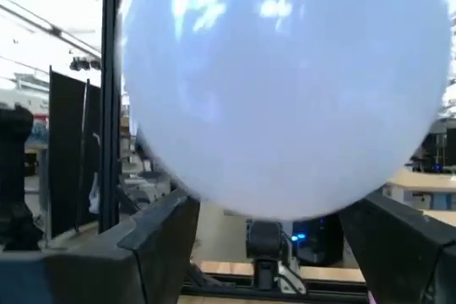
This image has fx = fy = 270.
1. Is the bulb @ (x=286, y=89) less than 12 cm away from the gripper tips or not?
yes
